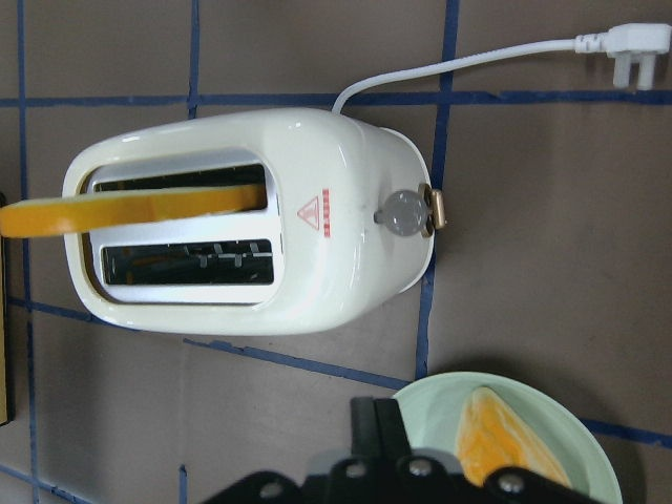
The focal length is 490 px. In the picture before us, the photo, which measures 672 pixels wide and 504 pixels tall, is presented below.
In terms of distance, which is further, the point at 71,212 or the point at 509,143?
the point at 509,143

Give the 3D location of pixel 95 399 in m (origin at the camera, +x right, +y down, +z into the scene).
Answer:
(-0.287, 0.175, 0.562)

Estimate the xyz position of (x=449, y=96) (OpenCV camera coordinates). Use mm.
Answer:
(83, -119, 377)

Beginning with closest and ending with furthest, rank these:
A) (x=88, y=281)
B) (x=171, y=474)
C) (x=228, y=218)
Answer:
(x=228, y=218) < (x=88, y=281) < (x=171, y=474)

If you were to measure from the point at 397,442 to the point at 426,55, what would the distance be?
12.92 inches

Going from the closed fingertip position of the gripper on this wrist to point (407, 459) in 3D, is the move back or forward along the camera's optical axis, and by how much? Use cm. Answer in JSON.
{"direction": "back", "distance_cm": 4.3}

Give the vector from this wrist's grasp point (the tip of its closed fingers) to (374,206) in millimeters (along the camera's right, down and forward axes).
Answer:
(6, -83, 98)

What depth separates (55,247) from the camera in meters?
0.559

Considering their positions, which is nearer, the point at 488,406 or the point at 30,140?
the point at 488,406

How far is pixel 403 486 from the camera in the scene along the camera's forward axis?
0.350 feet

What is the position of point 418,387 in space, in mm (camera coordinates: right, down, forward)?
(61, 112, 390)

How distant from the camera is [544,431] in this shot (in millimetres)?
367

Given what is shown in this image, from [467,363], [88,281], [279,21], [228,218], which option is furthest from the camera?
[279,21]

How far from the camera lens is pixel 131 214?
22.5 cm

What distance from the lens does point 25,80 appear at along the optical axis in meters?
0.550

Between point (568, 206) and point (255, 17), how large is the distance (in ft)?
1.016

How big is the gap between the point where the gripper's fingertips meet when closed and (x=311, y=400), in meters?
0.307

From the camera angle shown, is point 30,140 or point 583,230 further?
point 30,140

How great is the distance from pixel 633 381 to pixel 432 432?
15.7 centimetres

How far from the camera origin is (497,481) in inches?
4.16

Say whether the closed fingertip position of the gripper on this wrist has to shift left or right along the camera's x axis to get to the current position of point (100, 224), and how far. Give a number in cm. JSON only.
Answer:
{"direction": "left", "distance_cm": 12.0}

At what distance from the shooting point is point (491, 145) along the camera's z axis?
0.369 meters

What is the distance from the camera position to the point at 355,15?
398 mm

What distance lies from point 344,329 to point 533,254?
17.0 cm

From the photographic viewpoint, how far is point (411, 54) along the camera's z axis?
15.13 inches

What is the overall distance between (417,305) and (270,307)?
0.551ft

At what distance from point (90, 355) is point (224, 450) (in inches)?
7.76
